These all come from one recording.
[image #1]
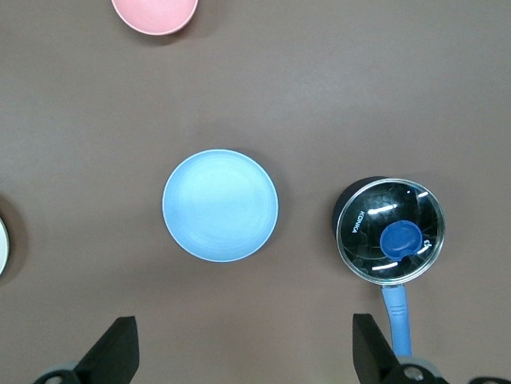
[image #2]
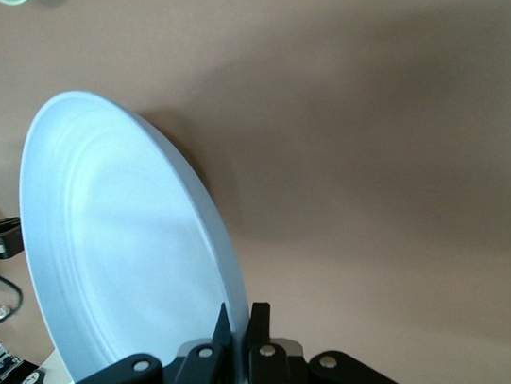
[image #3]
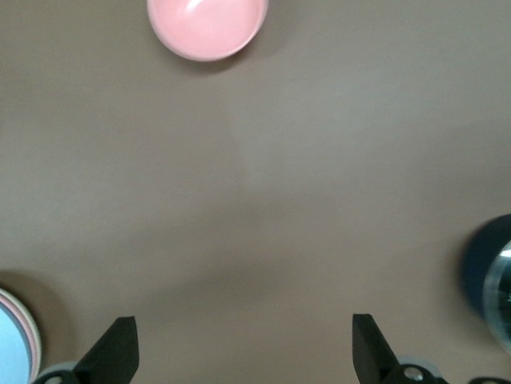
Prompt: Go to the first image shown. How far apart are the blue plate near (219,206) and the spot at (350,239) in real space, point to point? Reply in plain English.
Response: Just about 23.7 centimetres.

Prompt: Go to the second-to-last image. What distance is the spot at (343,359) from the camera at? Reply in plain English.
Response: It's about 10.9 centimetres away.

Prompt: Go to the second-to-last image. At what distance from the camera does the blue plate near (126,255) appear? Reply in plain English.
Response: That's 23.4 centimetres.

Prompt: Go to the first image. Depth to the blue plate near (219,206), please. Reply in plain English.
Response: I'd say 66.0 centimetres.

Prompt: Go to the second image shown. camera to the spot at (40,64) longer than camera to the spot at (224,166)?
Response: yes

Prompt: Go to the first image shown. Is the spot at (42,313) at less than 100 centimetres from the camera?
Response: yes

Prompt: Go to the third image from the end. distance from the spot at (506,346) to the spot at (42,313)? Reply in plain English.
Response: That's roughly 88.0 centimetres.

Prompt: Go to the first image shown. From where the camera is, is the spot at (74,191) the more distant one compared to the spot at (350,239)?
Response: yes

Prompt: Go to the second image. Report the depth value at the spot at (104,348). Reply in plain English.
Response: Somewhere near 25.3 centimetres.

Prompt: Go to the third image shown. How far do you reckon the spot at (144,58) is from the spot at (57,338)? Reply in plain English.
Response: I'd say 41.9 centimetres.

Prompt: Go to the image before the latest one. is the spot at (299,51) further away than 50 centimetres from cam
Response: no

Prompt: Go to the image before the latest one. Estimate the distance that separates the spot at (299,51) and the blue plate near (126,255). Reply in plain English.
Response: They're about 22.1 centimetres apart.

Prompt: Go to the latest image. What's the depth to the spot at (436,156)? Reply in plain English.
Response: The depth is 46.8 centimetres.

